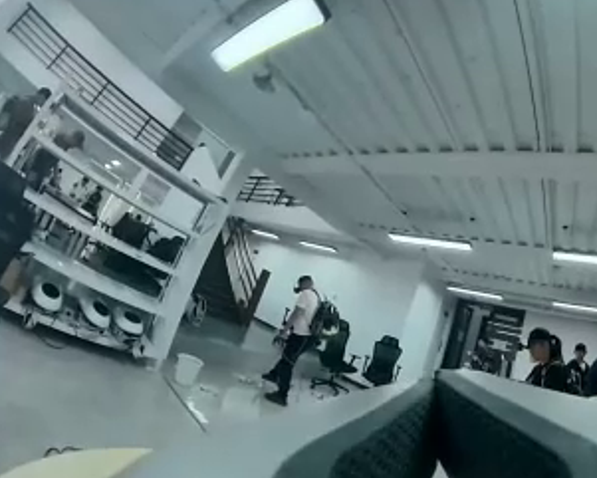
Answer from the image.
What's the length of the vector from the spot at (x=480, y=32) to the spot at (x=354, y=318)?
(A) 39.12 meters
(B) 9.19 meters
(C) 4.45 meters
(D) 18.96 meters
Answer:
C
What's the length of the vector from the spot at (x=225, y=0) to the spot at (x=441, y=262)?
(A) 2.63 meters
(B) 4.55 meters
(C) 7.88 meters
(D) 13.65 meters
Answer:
B
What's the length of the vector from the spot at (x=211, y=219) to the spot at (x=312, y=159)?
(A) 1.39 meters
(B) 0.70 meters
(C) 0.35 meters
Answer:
A
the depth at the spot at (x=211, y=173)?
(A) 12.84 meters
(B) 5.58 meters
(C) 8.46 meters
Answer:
C
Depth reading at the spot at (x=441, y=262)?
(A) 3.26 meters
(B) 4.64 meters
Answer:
B
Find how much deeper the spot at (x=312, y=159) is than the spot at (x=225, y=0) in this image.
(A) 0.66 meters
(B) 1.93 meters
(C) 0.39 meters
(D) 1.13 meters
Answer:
B
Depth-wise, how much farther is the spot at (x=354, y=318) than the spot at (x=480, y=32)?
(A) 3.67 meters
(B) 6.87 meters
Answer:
A
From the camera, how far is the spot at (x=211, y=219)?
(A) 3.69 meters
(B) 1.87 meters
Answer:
A
